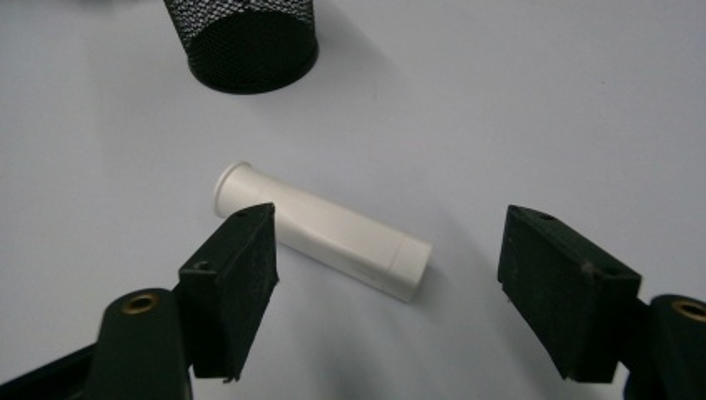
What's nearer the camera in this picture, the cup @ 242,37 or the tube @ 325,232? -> tube
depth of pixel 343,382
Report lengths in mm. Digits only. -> 128
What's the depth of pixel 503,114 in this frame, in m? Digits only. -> 0.205
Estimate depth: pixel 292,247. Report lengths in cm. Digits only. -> 15.0
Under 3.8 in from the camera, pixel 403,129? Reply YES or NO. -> NO
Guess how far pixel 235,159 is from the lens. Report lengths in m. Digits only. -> 0.184
